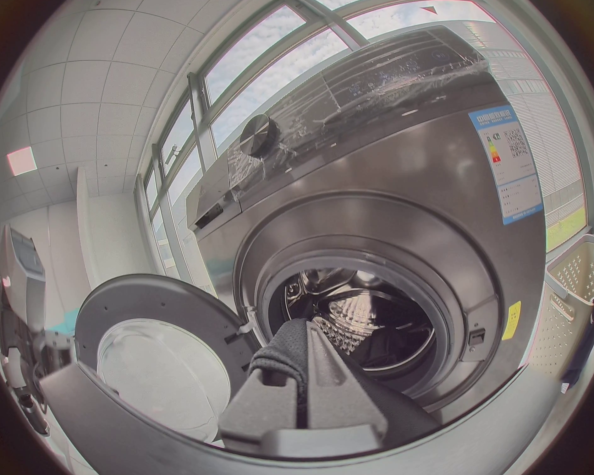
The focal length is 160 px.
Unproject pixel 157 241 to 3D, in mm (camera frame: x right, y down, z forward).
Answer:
(-2795, 86, 2646)

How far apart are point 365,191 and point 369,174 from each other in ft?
0.059

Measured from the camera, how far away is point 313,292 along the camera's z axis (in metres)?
0.584

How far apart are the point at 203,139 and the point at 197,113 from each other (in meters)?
0.374

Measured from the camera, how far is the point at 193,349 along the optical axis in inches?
9.49

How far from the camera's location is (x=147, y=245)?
8.479 ft

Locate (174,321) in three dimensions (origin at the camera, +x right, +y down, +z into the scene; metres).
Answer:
(-0.230, 0.157, 0.240)

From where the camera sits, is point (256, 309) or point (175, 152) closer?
point (256, 309)

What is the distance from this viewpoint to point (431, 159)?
0.378 feet

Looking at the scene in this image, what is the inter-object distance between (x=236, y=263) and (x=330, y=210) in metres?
0.207

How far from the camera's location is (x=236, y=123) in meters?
1.213

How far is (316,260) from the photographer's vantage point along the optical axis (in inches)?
8.12

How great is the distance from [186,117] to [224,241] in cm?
228.3

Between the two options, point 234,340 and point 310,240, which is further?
point 234,340

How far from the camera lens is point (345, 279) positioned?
492 millimetres

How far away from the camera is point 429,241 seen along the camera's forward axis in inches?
5.38

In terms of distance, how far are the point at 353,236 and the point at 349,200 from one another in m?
0.041

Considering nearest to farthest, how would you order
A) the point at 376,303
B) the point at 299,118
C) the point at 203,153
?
the point at 299,118
the point at 376,303
the point at 203,153

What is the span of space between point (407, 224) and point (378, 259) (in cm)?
4.9

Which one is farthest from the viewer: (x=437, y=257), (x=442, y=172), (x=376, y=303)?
(x=376, y=303)

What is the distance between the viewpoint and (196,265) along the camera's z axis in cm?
194.6

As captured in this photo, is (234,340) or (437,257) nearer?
(437,257)

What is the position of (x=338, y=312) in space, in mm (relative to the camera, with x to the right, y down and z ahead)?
(145, 265, 538)
